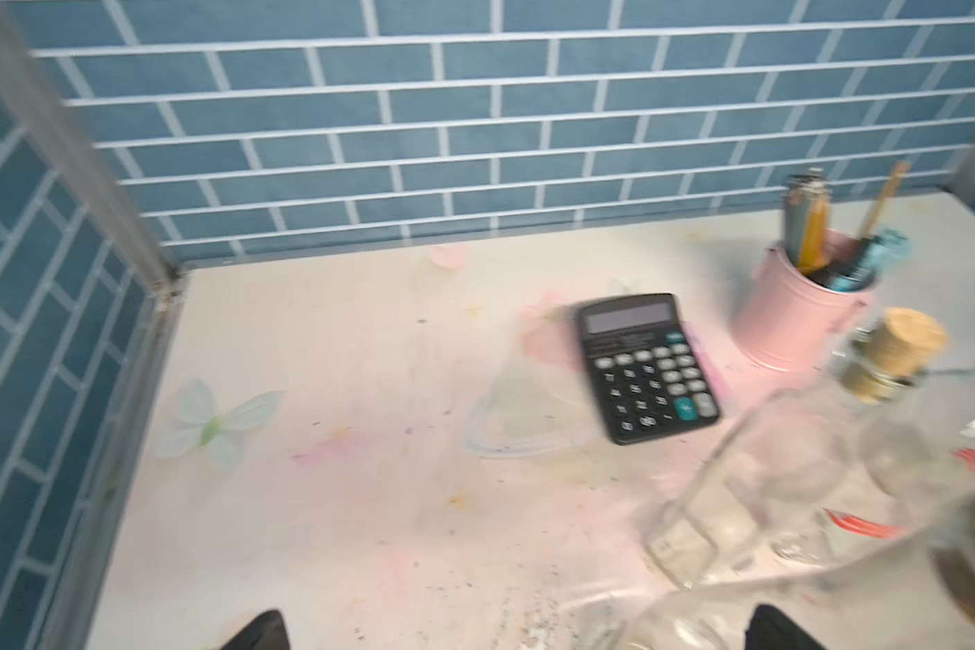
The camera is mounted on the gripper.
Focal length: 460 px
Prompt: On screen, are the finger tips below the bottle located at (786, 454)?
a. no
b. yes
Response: b.

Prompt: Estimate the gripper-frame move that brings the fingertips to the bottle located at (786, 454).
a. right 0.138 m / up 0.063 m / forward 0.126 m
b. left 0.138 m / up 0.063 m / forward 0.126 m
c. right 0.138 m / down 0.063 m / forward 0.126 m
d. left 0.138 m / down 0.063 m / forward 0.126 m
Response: c.

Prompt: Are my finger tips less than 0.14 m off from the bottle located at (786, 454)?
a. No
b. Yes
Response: a.

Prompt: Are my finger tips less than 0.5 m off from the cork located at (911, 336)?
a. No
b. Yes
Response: b.

